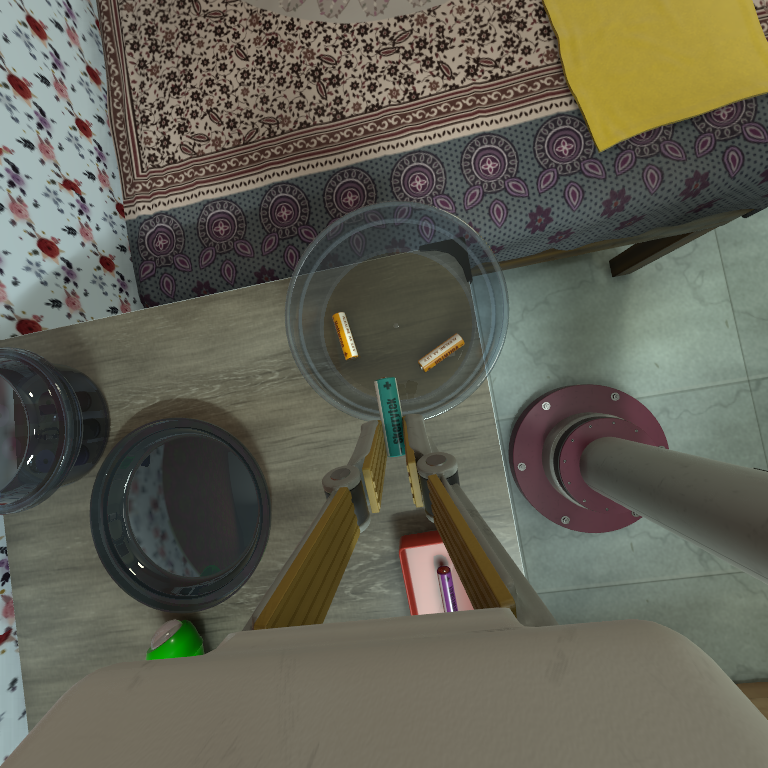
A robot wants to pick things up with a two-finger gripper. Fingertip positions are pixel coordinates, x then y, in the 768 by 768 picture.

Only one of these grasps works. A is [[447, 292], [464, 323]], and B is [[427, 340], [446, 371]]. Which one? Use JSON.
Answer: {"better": "B", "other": "misses"}

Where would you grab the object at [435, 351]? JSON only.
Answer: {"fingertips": [[429, 340], [449, 367]]}

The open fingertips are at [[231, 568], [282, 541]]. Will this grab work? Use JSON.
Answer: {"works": false, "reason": "slips"}

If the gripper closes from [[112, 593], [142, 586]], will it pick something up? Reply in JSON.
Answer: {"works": false, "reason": "finger_hits_object"}

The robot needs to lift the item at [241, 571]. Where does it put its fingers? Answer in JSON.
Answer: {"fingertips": [[217, 569], [233, 602]]}

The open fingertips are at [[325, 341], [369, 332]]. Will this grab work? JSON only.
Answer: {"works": true}

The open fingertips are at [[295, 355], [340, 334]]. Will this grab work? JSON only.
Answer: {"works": false, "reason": "finger_hits_object"}

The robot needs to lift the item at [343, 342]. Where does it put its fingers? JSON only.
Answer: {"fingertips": [[331, 343], [362, 332]]}

